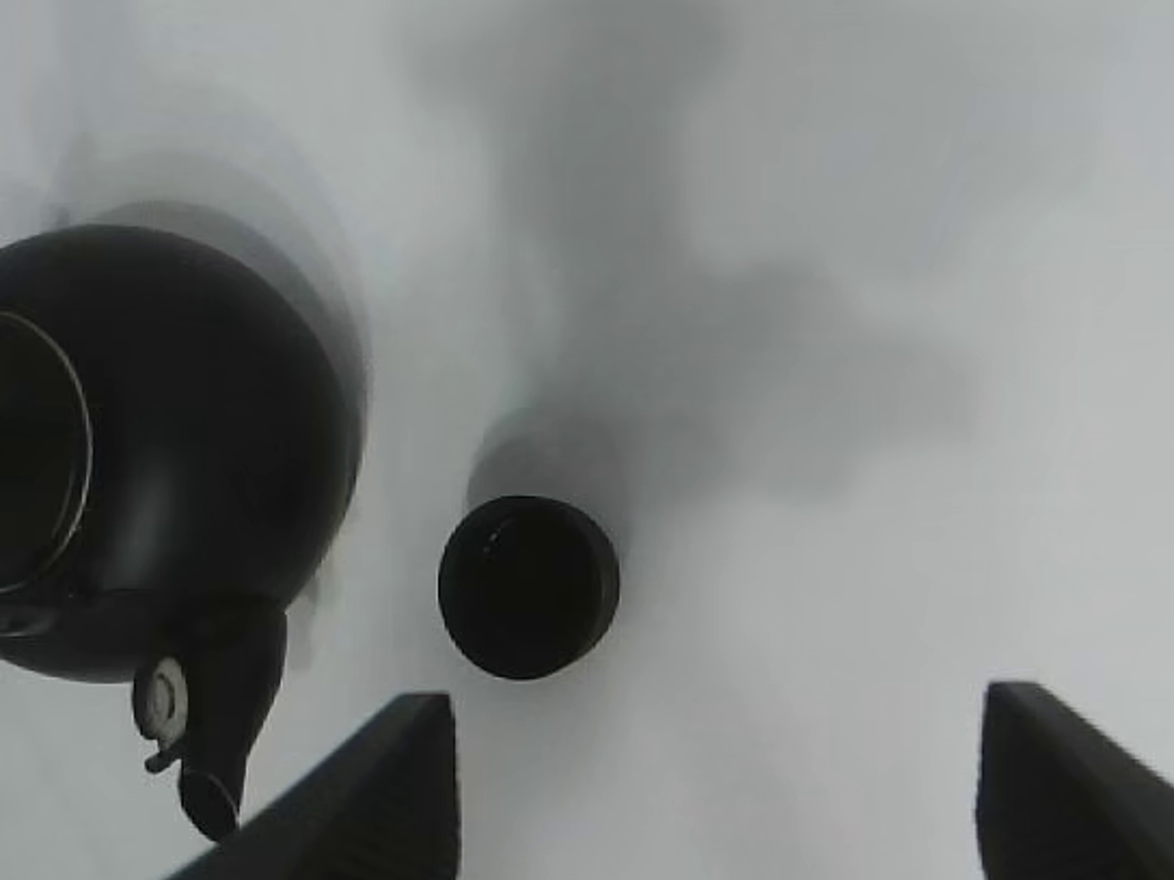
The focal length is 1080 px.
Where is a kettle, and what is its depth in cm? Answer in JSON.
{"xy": [180, 419], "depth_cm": 27.4}
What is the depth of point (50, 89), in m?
0.38
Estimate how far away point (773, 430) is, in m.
0.30
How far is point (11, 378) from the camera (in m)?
0.25
